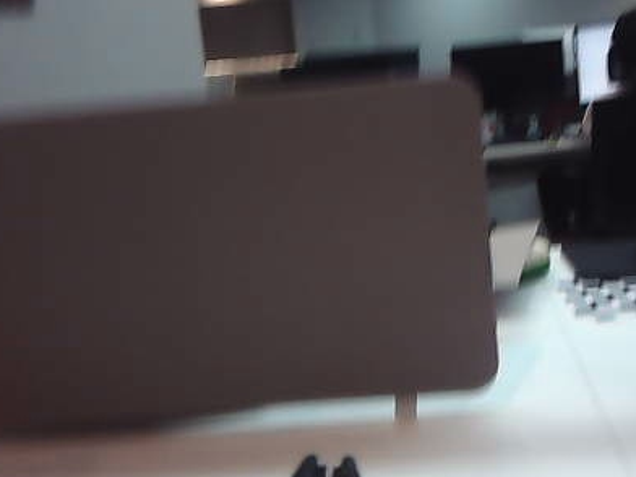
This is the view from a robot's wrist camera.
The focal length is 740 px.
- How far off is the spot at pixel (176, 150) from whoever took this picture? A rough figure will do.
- Estimated at 0.8 m.
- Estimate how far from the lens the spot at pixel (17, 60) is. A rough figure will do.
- Somewhere near 2.4 m.
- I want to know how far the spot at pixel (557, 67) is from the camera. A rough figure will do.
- The depth is 4.1 m.
